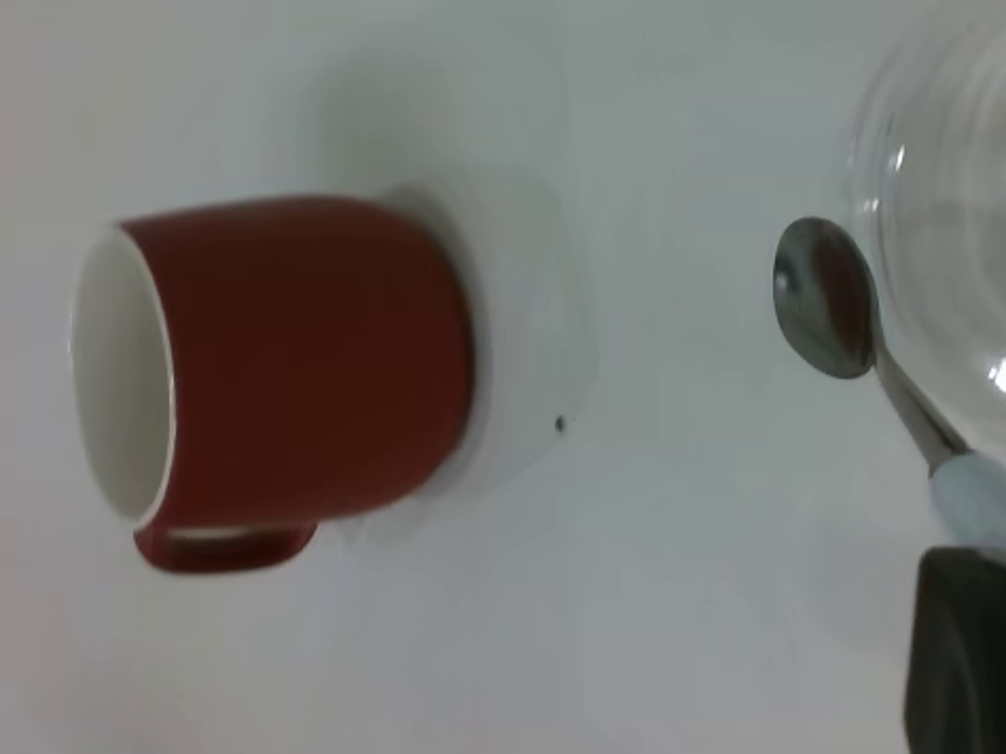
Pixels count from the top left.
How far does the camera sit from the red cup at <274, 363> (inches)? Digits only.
12.4
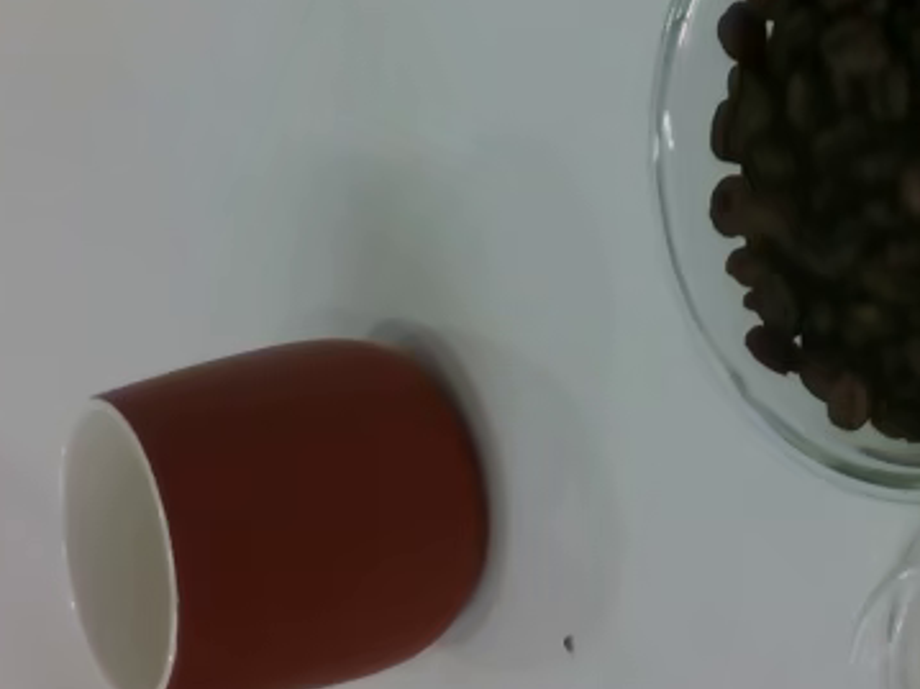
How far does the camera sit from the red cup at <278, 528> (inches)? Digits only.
14.6
